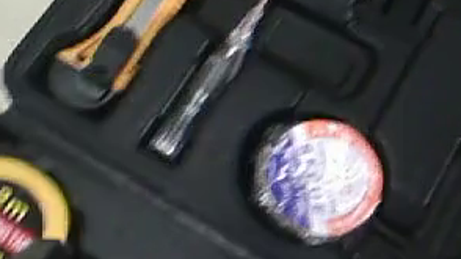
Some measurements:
Query: What width must the gripper clear to close on the tape roll? (Unit: inches)
Result: 1.9
Query: What's the z-distance of the tape roll from the camera? (Unit: inches)
Result: 11.9
